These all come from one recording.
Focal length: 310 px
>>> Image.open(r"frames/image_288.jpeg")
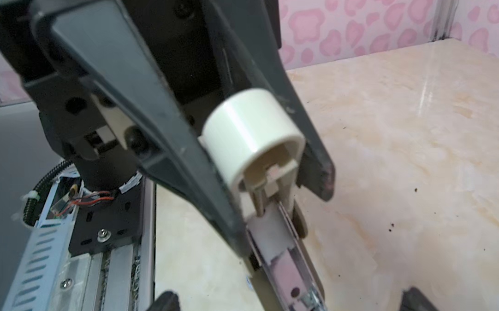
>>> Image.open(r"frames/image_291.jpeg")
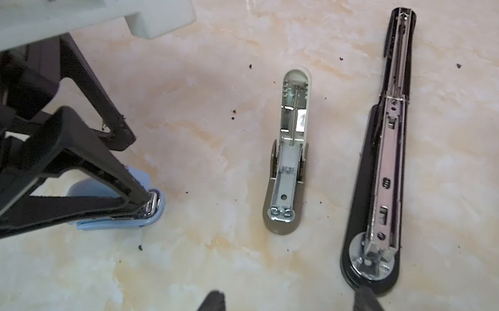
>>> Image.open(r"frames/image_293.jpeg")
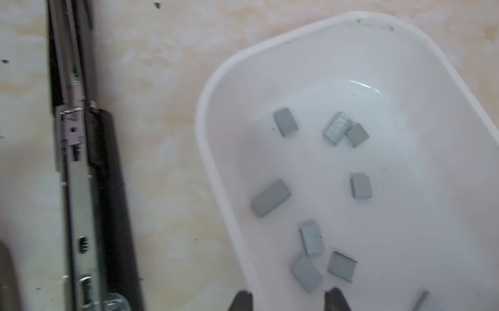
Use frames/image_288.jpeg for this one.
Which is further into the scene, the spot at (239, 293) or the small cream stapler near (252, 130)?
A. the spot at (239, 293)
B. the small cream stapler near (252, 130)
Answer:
A
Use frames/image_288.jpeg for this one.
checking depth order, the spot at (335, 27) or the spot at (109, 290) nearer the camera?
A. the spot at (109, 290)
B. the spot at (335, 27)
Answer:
A
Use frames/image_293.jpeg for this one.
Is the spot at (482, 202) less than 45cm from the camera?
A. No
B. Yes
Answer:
B
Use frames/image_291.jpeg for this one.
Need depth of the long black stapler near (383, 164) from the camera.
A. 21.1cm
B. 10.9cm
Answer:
A
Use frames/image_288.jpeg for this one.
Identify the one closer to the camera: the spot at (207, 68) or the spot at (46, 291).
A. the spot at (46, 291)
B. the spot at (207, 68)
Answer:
B
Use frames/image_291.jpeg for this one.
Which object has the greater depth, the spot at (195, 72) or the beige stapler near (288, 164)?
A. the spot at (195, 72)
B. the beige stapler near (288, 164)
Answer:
A
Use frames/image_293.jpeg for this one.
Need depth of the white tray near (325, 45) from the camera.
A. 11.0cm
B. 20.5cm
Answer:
B
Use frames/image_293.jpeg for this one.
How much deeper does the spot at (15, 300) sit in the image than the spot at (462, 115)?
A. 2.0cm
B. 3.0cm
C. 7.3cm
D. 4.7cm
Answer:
B
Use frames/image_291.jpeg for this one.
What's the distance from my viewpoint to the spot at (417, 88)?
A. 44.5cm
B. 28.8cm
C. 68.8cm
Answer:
B
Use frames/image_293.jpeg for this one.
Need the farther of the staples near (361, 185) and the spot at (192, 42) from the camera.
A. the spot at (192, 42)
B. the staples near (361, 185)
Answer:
A
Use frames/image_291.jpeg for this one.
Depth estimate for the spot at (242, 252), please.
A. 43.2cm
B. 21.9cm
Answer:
B
